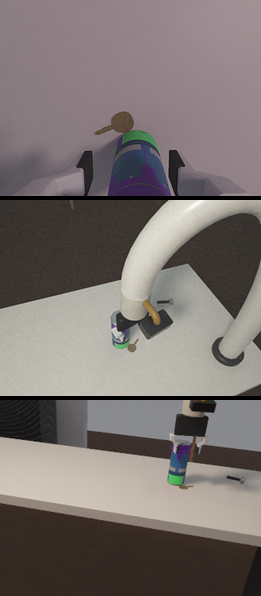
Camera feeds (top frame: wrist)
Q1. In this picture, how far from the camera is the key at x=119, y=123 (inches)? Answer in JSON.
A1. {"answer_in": 9.6}

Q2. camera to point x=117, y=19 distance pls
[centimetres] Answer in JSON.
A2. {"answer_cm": 22.2}

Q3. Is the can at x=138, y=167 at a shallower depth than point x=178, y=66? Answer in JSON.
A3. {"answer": true}

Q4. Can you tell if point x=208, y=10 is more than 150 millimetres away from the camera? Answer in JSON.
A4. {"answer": true}

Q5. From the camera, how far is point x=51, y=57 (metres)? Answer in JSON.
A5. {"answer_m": 0.232}

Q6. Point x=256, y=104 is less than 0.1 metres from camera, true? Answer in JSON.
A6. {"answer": false}

